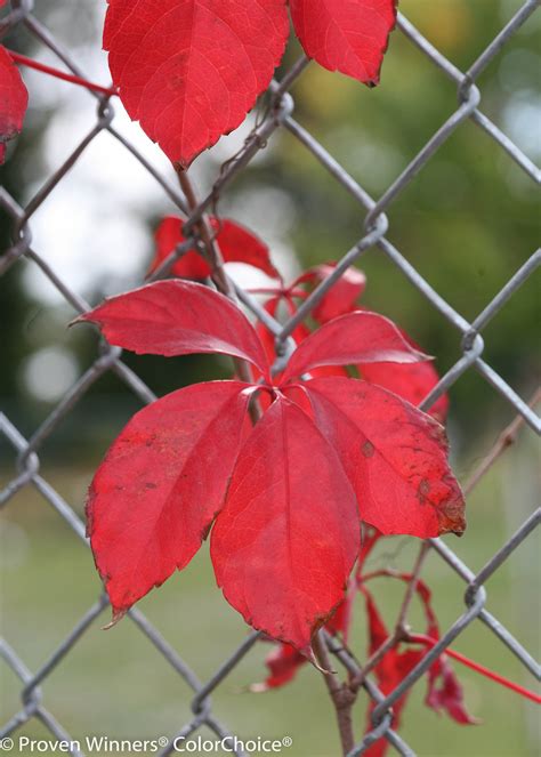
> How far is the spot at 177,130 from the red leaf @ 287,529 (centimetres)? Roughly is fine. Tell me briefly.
approx 13 cm
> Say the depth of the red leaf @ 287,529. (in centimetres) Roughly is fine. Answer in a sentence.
Its depth is about 51 cm.
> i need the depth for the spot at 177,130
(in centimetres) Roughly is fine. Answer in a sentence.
It's 50 cm away.
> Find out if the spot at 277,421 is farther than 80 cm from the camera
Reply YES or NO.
NO.
